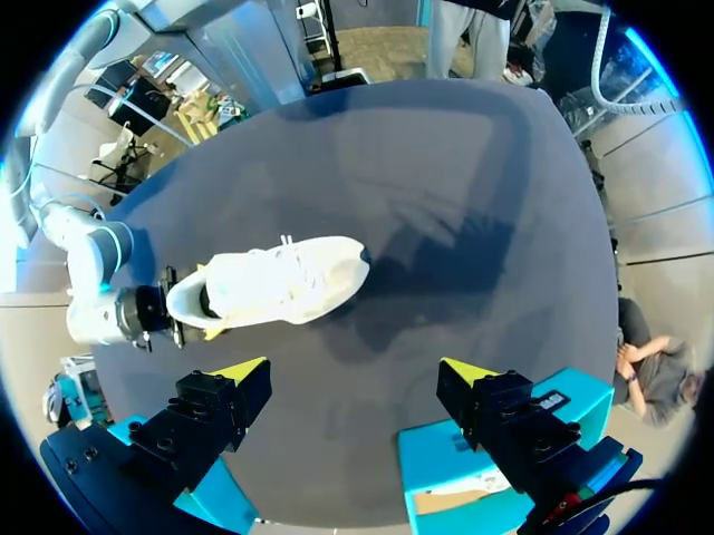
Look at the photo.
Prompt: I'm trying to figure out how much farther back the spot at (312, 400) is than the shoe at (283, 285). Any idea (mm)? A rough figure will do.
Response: 77 millimetres.

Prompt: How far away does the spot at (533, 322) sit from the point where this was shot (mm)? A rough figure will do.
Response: 316 millimetres.

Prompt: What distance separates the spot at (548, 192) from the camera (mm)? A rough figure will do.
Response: 324 millimetres.

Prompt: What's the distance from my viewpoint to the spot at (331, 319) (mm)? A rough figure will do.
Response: 346 millimetres.

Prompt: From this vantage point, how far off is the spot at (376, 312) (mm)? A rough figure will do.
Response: 341 millimetres.

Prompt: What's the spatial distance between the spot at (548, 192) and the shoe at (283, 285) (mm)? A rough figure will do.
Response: 492 millimetres.

